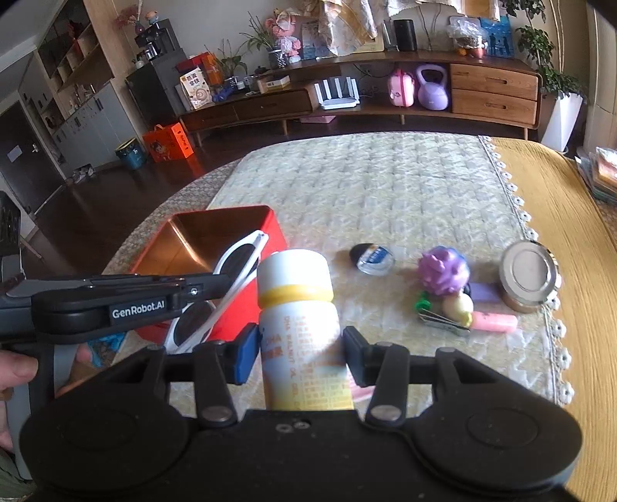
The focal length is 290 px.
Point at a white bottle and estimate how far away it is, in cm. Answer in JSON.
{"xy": [299, 309], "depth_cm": 13.1}
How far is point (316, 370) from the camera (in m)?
0.114
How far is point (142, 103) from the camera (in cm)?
199.3
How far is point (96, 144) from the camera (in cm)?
267.9
